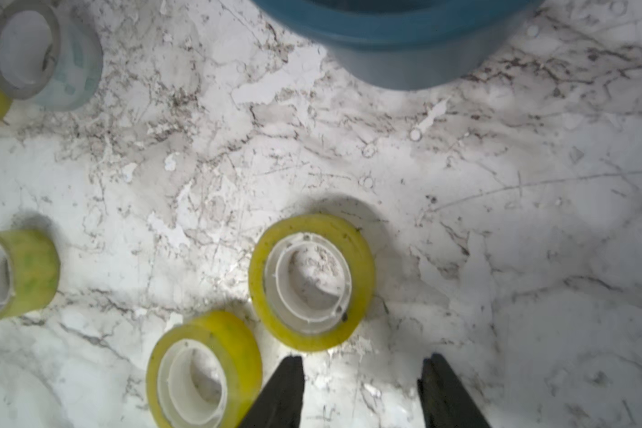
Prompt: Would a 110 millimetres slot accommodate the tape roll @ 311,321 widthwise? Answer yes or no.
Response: Yes.

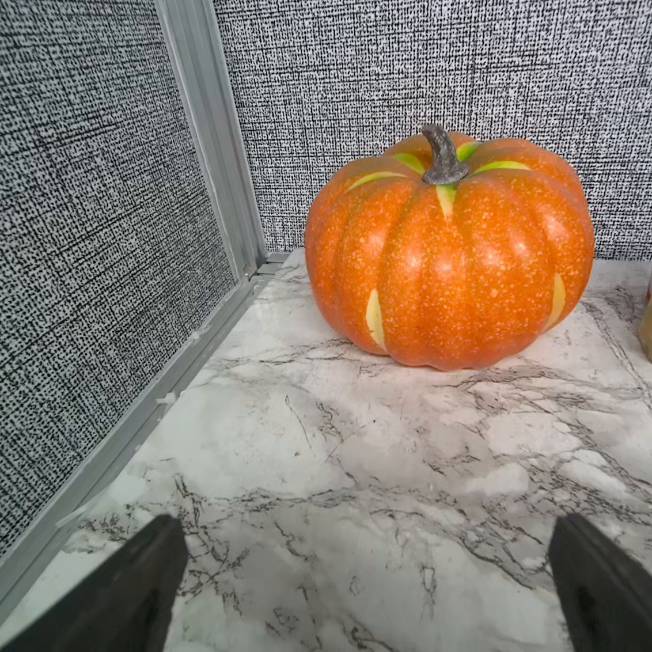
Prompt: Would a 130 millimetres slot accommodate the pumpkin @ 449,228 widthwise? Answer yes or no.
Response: No.

